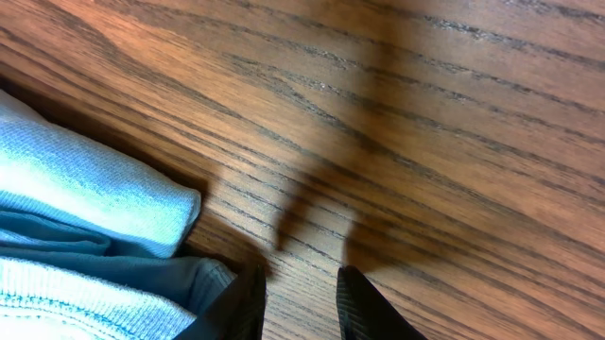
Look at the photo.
> how far the surface at (553,152) from the surface at (436,290)
Approx. 5 centimeters
> How far from the camera would you say the surface at (436,290) is?
Approx. 10 centimeters
> Quick one: the surface at (294,115) or the surface at (194,265), which is farther out from the camera?
The surface at (194,265)
